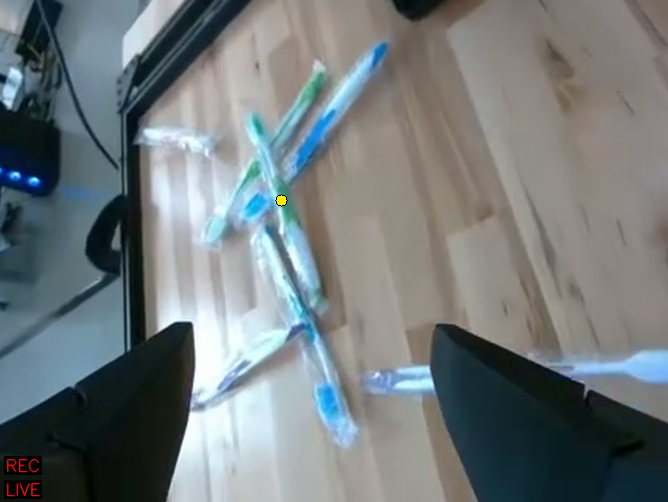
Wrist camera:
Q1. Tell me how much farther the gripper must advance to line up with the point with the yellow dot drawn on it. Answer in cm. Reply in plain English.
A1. 31.8 cm more.

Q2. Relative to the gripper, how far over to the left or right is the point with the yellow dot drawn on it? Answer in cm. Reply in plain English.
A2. 0.7 cm left, roughly.

